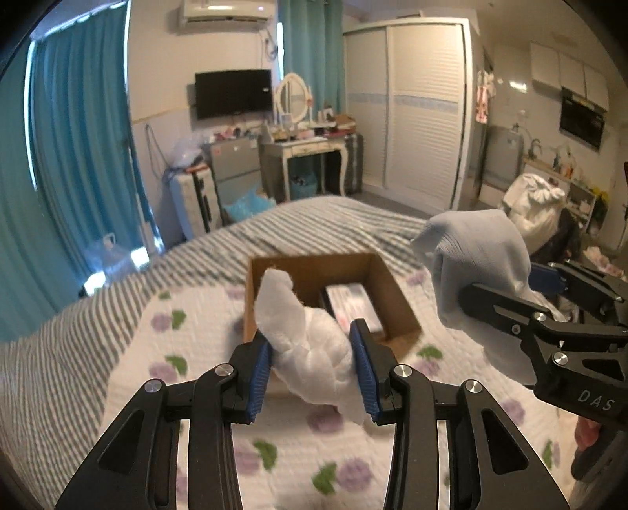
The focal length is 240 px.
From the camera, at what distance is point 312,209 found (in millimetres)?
730

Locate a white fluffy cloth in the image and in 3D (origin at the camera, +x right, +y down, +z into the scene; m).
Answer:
(306, 337), at (-0.002, 0.032, 0.100)

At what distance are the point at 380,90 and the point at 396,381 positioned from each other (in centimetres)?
273.6

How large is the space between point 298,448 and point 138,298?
1.335 feet

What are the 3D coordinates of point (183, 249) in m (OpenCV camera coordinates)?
(-0.325, -0.035, 0.555)

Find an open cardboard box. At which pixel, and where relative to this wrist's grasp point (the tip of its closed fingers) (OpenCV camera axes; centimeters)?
(307, 278), offset (-0.5, -1.0, 28.0)

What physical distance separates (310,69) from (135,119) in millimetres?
1742

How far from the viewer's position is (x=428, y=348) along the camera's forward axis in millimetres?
359

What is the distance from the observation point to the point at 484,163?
2.340 m

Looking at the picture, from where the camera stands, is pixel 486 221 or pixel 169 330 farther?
pixel 169 330

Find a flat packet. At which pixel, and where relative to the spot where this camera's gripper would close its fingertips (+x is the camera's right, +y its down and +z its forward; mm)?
(353, 306), offset (68, 34, 246)

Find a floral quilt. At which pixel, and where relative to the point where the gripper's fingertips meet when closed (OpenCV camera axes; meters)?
(275,451), offset (-0.045, 0.205, 0.107)

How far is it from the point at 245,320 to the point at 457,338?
0.335 metres

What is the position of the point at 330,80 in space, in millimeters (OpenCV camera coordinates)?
(213, -2015, 2108)

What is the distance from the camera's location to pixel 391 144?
2212 millimetres

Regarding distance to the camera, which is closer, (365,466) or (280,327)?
(280,327)

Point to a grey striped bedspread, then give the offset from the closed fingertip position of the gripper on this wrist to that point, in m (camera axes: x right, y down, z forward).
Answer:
(334, 220), offset (0.065, -0.155, 0.537)

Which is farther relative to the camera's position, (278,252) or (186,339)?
(278,252)

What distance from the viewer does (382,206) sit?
93.39 inches

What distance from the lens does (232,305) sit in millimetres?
424

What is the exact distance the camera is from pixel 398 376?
0.072 meters

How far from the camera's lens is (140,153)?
4.678 feet
